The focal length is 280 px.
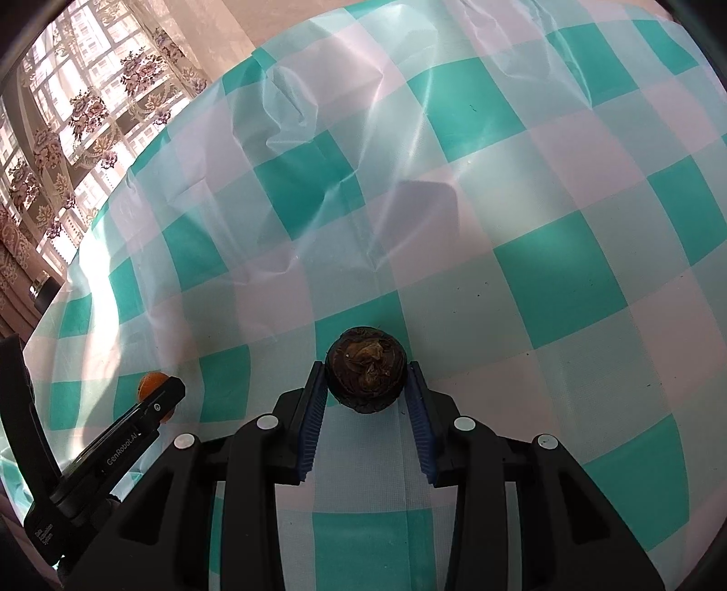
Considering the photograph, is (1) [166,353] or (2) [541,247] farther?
(1) [166,353]

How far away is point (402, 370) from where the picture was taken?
0.355ft

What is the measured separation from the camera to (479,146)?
0.131m

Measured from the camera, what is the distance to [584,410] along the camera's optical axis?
3.17 inches

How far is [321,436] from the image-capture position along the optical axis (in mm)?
129

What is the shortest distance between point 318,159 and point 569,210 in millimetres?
145

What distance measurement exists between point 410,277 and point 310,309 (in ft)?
0.222

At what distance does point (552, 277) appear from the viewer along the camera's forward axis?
0.371 ft

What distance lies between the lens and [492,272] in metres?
0.131

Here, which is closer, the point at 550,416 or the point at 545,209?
the point at 550,416

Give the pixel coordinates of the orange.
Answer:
(149, 382)

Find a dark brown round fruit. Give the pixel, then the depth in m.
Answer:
(366, 376), 0.103 m

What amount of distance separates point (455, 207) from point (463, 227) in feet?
0.040

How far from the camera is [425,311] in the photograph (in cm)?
14.3

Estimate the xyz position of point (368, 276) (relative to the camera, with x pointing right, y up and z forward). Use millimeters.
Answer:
(2, 15, 167)

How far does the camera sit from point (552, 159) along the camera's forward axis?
116 mm

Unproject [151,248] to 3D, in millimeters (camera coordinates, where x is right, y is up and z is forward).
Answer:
(-184, 45, 186)

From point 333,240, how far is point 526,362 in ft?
0.423
